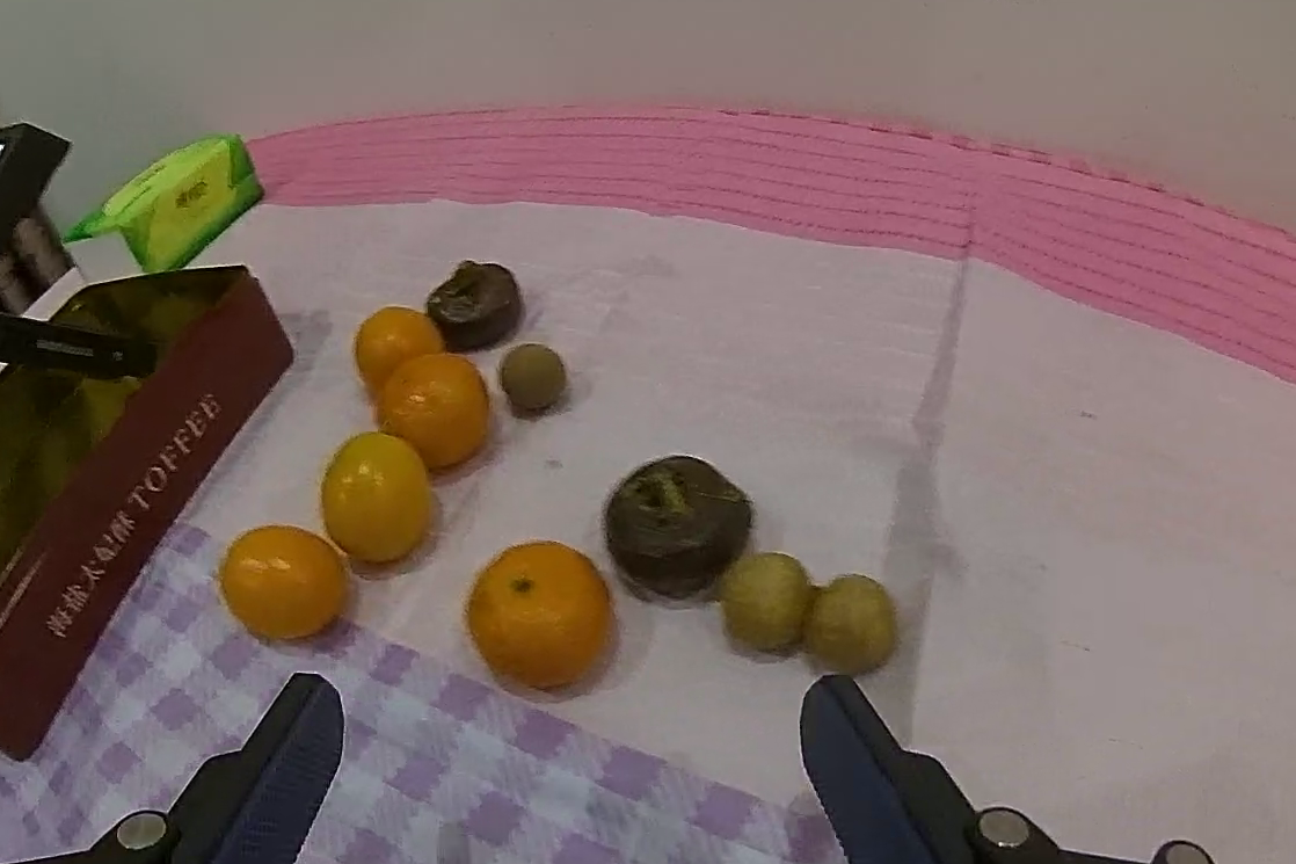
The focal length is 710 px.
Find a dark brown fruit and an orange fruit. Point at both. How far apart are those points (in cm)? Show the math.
Dark brown fruit: pixel (681, 524), depth ≈ 19.8 cm
Orange fruit: pixel (539, 608), depth ≈ 18.4 cm
Offset in the image plane ≈ 4.4 cm
Depth offset = 19.8 - 18.4 = 1.4 cm
Distance = √(offset in the image plane² + depth offset²) = √(4.4² + 1.4²) = 4.6 cm
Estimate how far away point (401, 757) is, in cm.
18.9
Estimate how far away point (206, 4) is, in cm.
50.0
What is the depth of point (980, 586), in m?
0.19
